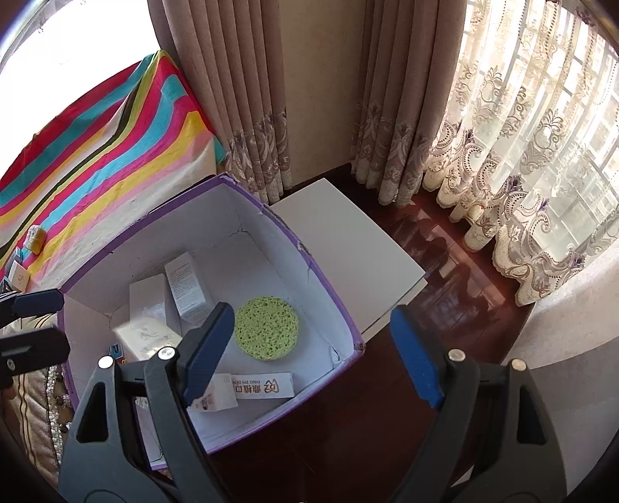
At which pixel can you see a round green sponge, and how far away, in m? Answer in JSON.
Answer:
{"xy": [267, 329], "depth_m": 0.257}

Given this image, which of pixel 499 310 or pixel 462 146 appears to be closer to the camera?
pixel 462 146

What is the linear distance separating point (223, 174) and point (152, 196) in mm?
107

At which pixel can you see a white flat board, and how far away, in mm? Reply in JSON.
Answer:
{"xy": [348, 252], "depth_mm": 336}

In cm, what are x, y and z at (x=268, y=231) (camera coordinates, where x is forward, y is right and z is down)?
(25.7, -4.9, -1.0)

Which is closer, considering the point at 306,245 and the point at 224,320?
the point at 224,320

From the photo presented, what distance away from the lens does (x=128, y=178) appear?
280 mm

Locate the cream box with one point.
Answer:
(147, 337)

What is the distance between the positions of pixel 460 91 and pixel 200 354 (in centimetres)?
85.5

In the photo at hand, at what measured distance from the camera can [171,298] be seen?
268 millimetres

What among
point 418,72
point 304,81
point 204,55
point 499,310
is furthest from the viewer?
point 499,310

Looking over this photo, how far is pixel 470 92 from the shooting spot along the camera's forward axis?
514 mm

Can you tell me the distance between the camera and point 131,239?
0.742 ft

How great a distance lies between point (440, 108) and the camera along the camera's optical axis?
55.0 cm

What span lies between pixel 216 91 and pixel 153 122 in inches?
6.52

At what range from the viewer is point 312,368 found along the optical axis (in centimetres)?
24.4

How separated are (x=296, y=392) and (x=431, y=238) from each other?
982 millimetres

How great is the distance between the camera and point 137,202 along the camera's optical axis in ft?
0.816

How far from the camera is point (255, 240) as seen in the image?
12.94 inches

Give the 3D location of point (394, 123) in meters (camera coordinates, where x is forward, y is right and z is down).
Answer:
(0.686, 0.267, -0.388)

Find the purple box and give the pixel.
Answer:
(271, 248)
